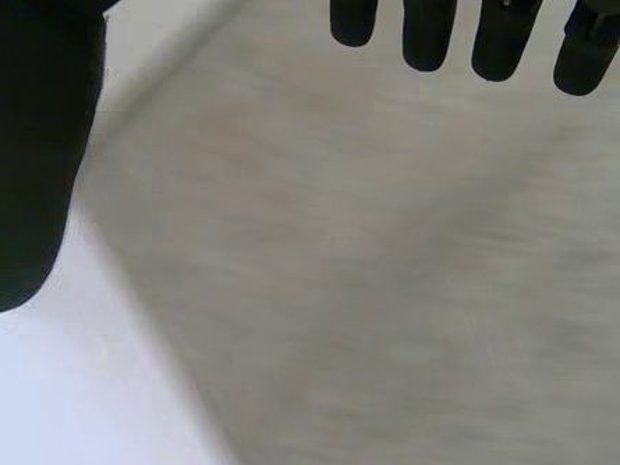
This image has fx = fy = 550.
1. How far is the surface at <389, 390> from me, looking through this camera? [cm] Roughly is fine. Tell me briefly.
Measured from the camera, the surface at <389, 390> is 61 cm away.
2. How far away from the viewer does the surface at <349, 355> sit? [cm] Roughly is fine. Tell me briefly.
From the viewpoint of this photo, the surface at <349, 355> is 65 cm away.
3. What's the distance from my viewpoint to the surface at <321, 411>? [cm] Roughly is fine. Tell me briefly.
The distance between the lens and the surface at <321, 411> is 63 cm.
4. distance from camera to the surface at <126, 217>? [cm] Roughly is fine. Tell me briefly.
Along the camera's viewing axis, the surface at <126, 217> is 88 cm out.
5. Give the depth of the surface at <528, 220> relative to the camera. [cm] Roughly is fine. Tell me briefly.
The camera is separated from the surface at <528, 220> by 62 cm.
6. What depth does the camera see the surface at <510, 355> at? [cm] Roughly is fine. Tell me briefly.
Seen from the camera, the surface at <510, 355> lies at a depth of 57 cm.
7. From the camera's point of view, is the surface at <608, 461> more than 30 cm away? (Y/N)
Y
